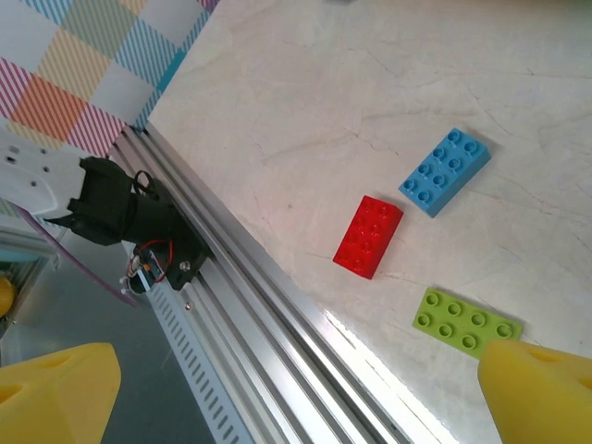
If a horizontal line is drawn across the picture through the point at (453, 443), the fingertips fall above it.
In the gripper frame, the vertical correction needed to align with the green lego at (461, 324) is 9.9 cm down.
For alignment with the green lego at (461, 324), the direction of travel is right.
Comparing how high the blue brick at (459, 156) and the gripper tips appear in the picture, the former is higher.
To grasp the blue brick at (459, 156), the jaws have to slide right.
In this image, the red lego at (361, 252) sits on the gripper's right.
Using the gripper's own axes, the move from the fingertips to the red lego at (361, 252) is 5.5 cm right, 8.1 cm down and 19.0 cm forward.
